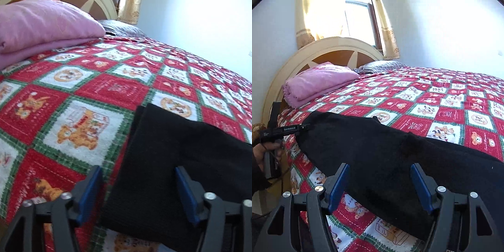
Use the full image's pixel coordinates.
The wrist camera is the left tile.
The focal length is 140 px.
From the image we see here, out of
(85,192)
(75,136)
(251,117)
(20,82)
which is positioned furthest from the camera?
(251,117)

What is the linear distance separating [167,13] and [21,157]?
8.083ft

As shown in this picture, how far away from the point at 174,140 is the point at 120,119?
7.0 cm

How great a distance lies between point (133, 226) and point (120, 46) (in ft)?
1.90

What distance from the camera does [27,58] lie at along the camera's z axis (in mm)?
292

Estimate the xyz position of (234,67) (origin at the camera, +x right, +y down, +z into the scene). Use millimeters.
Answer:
(1784, -1013, 1703)

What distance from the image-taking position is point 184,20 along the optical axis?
160.5 cm

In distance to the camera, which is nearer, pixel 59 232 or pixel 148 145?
pixel 59 232

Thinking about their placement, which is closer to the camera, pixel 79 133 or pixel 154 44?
pixel 79 133

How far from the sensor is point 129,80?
250 millimetres

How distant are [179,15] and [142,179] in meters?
2.45

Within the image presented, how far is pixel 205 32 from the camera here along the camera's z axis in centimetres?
159.6

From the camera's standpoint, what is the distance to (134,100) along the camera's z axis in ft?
0.66

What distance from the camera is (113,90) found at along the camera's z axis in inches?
8.50

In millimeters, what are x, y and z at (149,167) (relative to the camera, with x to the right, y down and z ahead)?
(19, 34, 110)

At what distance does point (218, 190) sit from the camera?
10.4 centimetres

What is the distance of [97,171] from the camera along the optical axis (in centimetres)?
10.4
